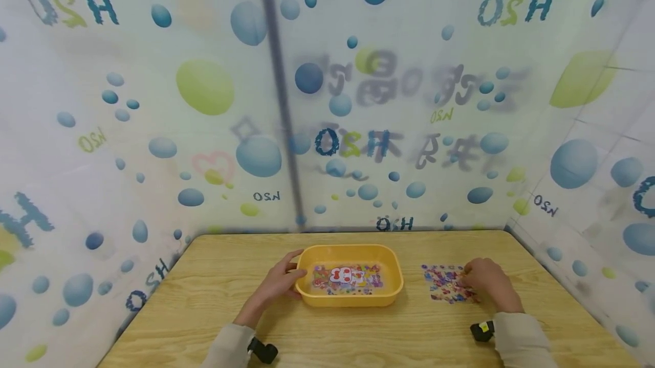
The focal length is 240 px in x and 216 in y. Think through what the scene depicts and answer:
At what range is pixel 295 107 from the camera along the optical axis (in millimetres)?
586

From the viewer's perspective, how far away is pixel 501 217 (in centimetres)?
75.1

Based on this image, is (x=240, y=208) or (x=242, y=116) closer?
(x=242, y=116)

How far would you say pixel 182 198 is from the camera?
69.7 centimetres

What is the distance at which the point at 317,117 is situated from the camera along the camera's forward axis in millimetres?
615

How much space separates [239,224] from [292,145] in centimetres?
34.5

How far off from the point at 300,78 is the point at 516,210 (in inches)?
29.30

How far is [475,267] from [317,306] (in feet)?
1.207

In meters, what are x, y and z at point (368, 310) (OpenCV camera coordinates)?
(0.079, 0.312, 0.538)

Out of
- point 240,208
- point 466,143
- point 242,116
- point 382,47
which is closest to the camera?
point 382,47

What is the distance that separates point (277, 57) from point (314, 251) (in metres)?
0.515

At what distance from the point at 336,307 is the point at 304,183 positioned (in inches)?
14.23

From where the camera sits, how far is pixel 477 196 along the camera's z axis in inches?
28.05

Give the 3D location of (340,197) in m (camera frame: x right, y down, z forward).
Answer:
(0.024, 0.047, 0.736)

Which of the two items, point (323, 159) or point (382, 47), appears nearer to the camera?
point (382, 47)

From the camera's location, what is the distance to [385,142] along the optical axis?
0.643 m

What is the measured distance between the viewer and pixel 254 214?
74.8 cm

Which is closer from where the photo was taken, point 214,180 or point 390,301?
point 390,301

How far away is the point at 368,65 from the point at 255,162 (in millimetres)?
382

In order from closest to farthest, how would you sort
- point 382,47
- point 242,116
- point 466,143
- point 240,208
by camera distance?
point 382,47 < point 242,116 < point 466,143 < point 240,208

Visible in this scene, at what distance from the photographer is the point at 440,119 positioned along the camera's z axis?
629 millimetres

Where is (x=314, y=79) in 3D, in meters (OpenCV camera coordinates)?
(-0.041, -0.263, 0.553)

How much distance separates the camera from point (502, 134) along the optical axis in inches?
24.20
